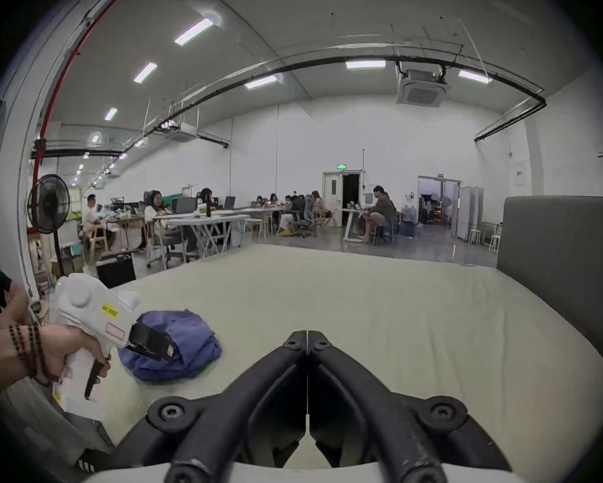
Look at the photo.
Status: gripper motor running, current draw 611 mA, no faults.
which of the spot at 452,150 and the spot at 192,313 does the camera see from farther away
The spot at 452,150
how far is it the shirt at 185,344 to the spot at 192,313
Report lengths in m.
0.21 m
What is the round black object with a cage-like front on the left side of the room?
It is an electric fan.
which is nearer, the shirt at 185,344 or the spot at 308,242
The shirt at 185,344
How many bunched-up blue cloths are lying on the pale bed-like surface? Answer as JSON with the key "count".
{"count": 1}
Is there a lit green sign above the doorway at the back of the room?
Yes, there is.
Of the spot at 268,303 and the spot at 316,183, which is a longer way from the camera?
The spot at 316,183
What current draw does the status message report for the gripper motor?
611 mA
